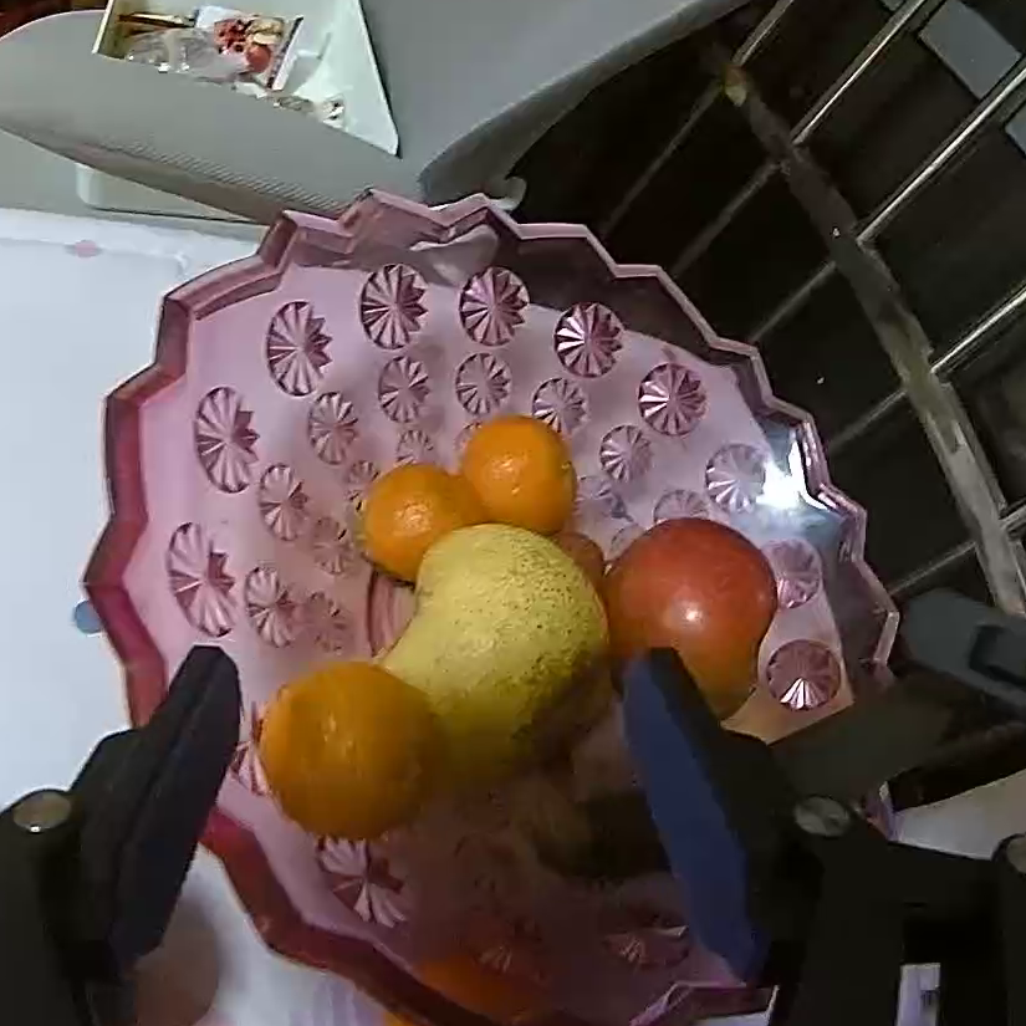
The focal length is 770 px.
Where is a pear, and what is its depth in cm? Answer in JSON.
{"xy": [506, 634], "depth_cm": 17.8}
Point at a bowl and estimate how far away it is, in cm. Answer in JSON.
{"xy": [341, 353], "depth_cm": 25.0}
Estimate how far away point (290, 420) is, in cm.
23.3
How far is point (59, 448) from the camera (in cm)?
23.1
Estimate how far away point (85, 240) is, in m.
0.276
